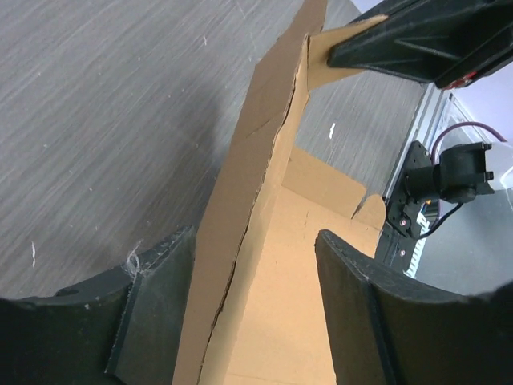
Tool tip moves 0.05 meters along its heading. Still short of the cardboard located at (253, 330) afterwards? no
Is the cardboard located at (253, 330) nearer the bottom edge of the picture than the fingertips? yes
